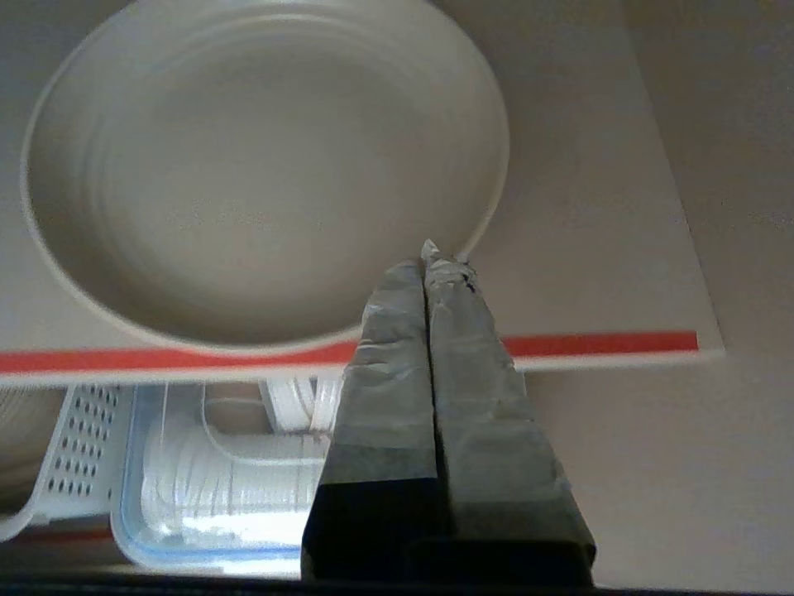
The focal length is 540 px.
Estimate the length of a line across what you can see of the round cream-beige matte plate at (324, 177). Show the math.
Physical size ≈ 19.7 cm
Edge pixels: (21, 177), (504, 177)
Size in pixels = 504 - 21 = 483 px
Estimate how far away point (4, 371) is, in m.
0.219
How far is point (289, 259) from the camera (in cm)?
23.6
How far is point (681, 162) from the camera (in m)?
0.233
